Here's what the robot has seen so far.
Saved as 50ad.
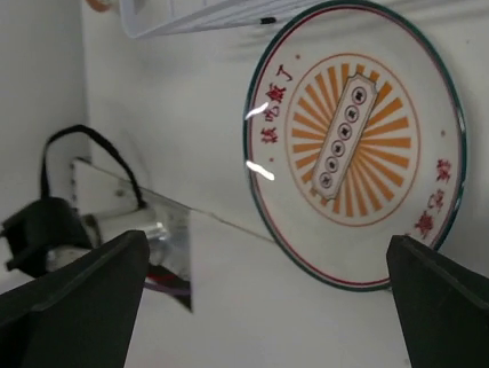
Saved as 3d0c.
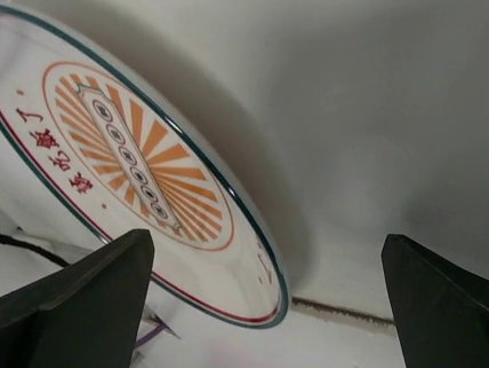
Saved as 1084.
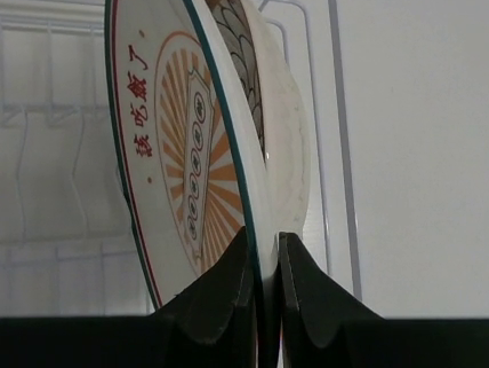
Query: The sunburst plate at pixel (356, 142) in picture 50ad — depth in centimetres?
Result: 31.3
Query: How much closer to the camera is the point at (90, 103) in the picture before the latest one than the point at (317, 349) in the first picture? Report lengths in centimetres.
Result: 15.5
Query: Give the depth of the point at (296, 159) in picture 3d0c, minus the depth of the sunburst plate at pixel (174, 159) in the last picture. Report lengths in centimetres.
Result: -7.3
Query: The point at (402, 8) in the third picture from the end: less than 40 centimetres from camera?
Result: Yes
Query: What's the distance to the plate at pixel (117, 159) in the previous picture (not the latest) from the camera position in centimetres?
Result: 24.6
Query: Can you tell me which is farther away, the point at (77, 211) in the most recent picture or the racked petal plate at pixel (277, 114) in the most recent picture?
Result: point at (77, 211) in the most recent picture
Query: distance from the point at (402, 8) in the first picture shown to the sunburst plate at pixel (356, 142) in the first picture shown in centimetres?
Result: 9.2
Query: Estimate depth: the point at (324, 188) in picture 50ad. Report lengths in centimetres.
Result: 34.4
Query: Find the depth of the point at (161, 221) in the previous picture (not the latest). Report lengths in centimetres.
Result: 27.1
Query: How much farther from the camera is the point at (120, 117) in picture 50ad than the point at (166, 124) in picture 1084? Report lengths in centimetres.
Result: 42.0
